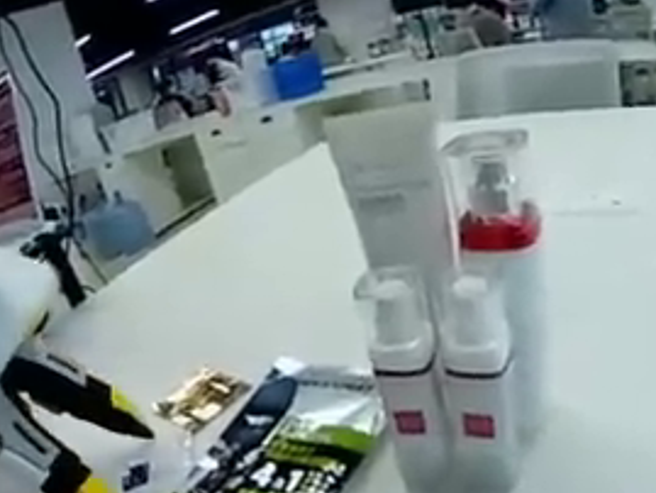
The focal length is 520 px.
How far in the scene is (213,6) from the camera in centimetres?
528.8

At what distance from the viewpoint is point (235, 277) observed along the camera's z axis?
61.9 centimetres

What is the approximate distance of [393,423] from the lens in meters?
0.237

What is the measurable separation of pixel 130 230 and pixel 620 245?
11.754 feet

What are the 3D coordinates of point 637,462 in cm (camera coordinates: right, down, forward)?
(16.7, 10.8, 21.9)

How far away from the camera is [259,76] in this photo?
3.064 m

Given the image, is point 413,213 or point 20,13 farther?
point 20,13

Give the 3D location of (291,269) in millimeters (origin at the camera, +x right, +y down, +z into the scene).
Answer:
(-42, 26, 588)

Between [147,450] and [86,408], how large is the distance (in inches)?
2.37

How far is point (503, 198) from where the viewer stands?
227mm

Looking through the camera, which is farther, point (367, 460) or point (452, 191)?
point (367, 460)

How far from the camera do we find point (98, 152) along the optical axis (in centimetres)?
382.2

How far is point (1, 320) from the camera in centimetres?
23.5

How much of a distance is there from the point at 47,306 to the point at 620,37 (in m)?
4.087

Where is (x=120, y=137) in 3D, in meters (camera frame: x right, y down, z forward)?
(-1.646, -0.914, 3.843)

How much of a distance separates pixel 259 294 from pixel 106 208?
3405mm

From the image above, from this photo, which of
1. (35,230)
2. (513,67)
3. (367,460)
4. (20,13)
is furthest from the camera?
(20,13)

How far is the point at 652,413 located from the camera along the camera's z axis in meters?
0.246

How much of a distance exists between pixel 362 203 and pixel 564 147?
0.641 m

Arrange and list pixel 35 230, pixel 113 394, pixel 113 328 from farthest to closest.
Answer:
pixel 35 230 → pixel 113 328 → pixel 113 394

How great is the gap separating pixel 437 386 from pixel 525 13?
4.441 m

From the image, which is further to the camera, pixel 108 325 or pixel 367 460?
pixel 108 325

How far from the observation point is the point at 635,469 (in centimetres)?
21.6
